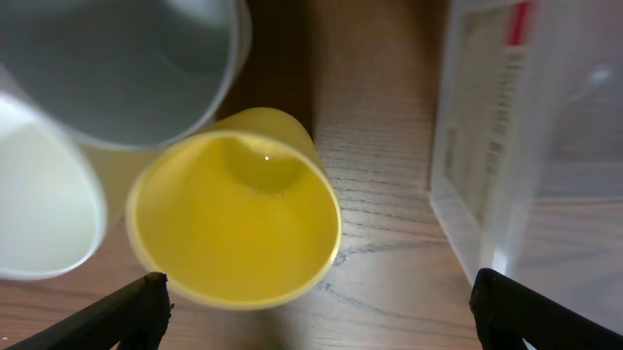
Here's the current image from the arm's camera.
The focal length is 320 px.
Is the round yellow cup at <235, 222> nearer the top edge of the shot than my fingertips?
yes
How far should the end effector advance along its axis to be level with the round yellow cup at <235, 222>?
about 7.1 cm
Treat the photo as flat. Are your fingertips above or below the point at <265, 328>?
above
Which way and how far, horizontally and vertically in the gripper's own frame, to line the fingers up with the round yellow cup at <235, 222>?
4.2 cm to the left / 2.5 cm down
